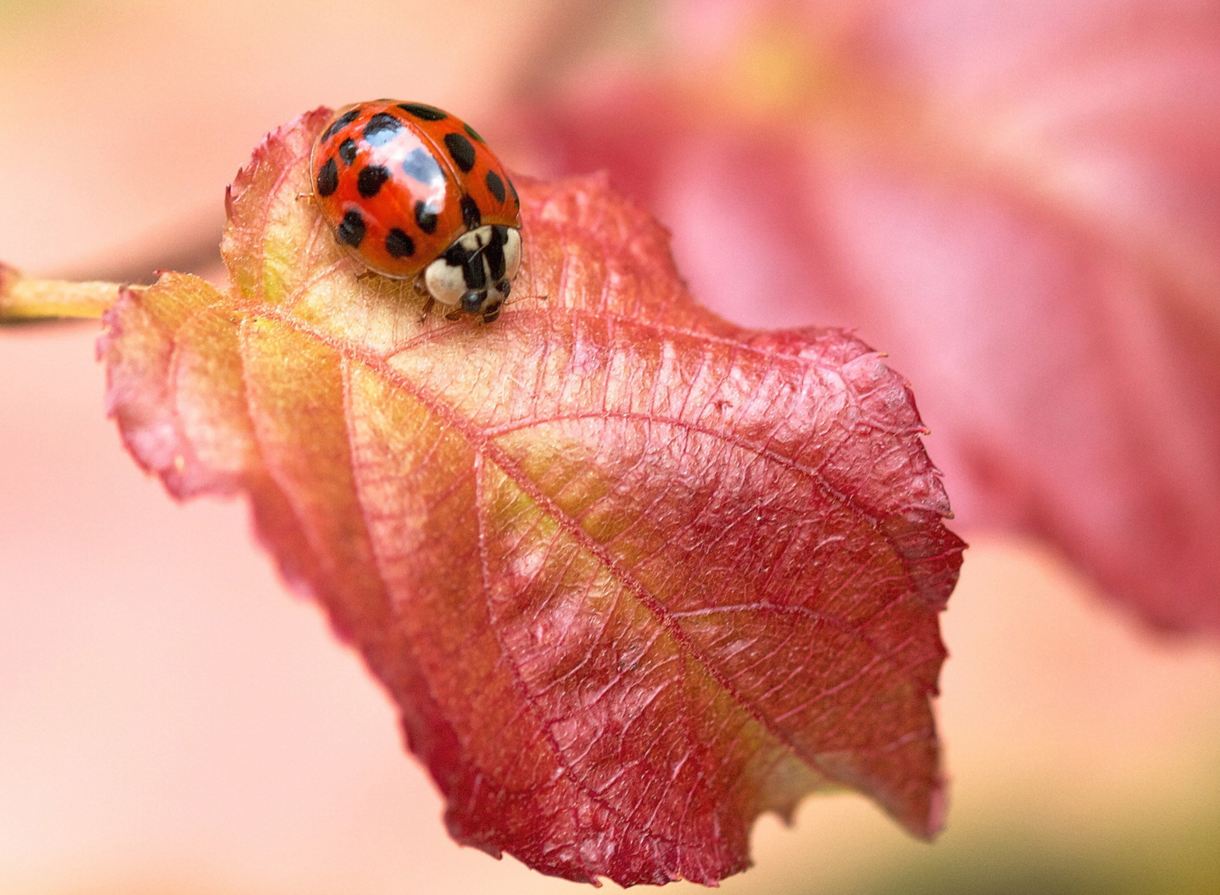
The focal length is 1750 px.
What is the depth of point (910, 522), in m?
0.044
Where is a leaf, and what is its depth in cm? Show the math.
Location: (570, 524)
Edge pixels: (161, 280), (936, 750)
Size in pixels = √((936 − 161)² + (750 − 280)²) = 906 px
Real size ≈ 2.3 cm
Distance from the camera = focal length × real size ÷ size in pixels = 1750 × 2.3 ÷ 906 = 4.4 cm
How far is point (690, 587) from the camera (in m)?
0.045
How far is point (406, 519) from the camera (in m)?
0.042
